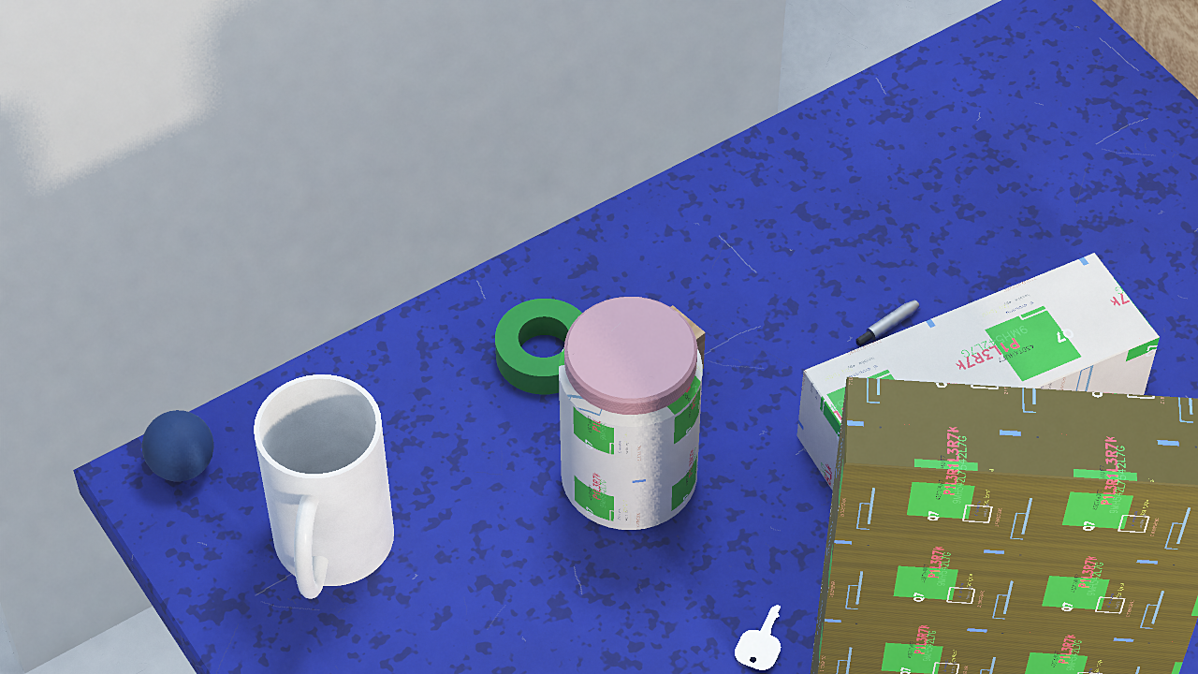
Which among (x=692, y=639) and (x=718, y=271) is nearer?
(x=692, y=639)

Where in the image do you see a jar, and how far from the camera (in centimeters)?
(630, 413), 149.5 centimeters

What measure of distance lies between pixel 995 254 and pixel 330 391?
0.459 m

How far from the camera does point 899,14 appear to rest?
2831 mm

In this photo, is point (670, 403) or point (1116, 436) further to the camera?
point (670, 403)

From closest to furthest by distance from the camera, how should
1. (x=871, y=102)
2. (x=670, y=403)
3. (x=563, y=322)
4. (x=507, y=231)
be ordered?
(x=670, y=403) < (x=563, y=322) < (x=871, y=102) < (x=507, y=231)

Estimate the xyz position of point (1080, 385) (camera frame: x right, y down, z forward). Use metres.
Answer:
(0.287, 0.029, 1.592)

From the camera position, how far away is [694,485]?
5.244 ft

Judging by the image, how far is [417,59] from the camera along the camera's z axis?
207.1 centimetres

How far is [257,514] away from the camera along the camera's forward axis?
1.599 metres

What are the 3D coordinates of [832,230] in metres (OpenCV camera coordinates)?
(0.152, -0.069, 1.731)

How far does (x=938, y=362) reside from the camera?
1580 mm

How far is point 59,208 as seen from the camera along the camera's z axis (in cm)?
195.4

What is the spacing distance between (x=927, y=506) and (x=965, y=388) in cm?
6.0

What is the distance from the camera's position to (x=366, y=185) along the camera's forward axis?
2.145 m

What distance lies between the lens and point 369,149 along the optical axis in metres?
2.114

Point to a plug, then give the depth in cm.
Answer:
(888,322), 167.5 cm

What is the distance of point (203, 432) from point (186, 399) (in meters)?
0.622

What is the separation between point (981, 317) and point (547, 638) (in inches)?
12.75
